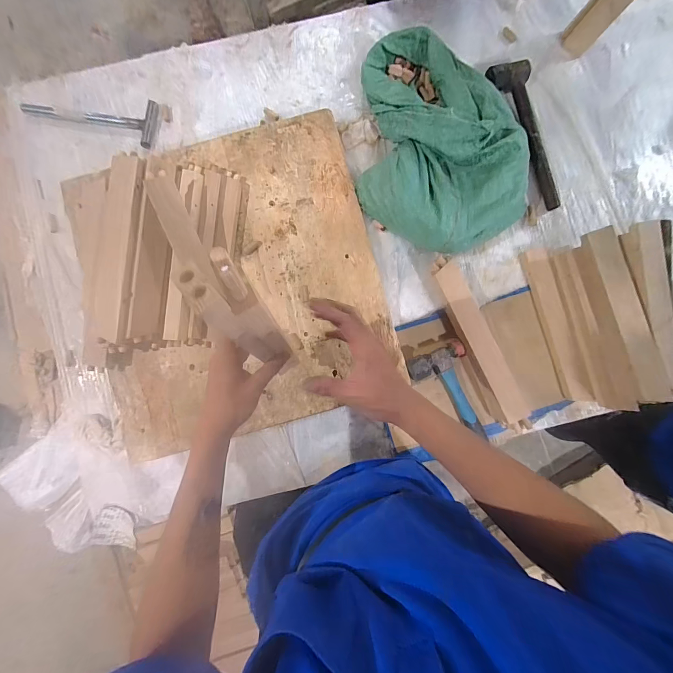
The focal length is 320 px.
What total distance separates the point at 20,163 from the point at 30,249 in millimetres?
187

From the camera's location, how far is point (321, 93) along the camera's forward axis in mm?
709

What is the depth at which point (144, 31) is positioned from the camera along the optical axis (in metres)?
1.450

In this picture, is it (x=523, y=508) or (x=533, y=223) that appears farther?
(x=533, y=223)

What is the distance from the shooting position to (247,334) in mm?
294

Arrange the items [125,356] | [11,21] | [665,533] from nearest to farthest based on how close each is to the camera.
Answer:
[125,356] < [665,533] < [11,21]

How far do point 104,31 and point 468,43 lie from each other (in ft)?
5.475

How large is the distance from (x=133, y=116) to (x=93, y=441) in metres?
0.696

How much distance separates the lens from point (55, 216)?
679 mm

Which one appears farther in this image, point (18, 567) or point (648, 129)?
point (18, 567)

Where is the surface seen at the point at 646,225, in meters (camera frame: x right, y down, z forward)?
(0.626, -0.225, 0.646)

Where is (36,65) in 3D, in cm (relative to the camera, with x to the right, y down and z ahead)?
(-135.4, -122.4, 144.5)

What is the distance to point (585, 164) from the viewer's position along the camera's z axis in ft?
2.346

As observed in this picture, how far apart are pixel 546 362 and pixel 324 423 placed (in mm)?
494

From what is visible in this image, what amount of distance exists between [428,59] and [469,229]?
1.184 ft

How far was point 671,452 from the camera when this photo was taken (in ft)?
2.083

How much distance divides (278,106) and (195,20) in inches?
51.61

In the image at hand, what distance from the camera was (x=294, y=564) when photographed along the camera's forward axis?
0.431 metres

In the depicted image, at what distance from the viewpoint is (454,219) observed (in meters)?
0.601

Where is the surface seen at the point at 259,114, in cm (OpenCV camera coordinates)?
(-16.9, -49.0, 70.6)

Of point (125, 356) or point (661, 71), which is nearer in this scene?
point (125, 356)

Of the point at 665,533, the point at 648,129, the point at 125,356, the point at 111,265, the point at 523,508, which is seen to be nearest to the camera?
the point at 523,508

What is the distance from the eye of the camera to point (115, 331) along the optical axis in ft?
1.886
